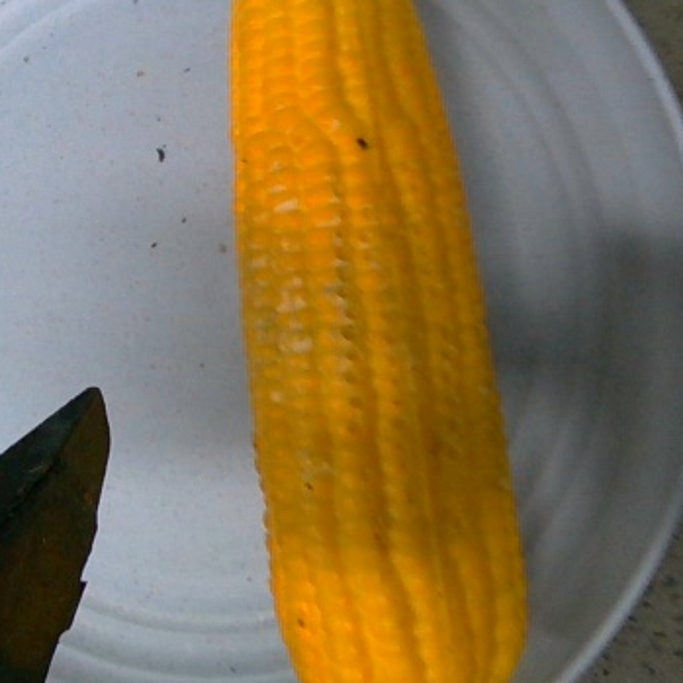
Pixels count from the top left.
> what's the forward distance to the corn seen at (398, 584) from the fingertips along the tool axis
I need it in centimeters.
0.9 cm
